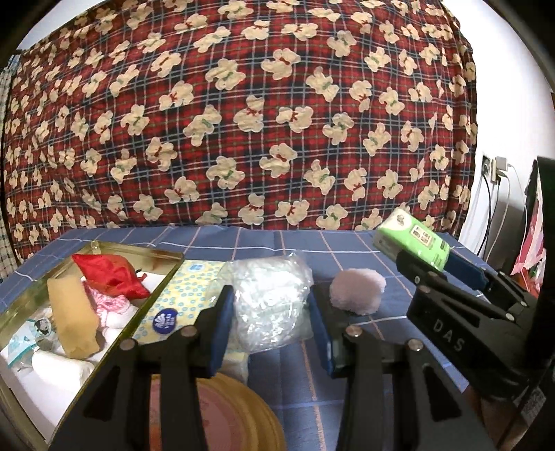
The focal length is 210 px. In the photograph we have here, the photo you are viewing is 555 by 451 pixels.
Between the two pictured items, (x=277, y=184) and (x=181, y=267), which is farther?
(x=277, y=184)

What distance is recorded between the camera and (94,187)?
38.0 cm

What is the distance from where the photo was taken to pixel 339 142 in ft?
1.336

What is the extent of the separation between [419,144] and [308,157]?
30.0cm

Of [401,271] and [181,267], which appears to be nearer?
[401,271]

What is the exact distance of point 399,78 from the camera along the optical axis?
0.337m

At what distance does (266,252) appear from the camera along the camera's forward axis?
0.372 metres

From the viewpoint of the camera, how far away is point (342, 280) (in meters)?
0.244

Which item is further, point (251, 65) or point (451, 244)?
point (451, 244)

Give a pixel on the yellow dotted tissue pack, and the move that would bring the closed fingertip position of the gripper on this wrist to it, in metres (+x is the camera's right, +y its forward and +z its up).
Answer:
[176, 298], offset (-0.084, 0.040, -0.020)

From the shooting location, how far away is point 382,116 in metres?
0.385

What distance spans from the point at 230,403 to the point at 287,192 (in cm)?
41.0

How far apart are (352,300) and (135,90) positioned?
54.8 cm

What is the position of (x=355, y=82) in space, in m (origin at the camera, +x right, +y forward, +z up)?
(0.183, 0.342, 0.336)

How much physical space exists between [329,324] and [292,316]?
0.115 ft

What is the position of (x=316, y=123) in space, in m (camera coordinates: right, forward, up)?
(0.091, 0.380, 0.232)

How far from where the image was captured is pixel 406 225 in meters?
0.157

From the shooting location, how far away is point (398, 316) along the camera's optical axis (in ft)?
0.729
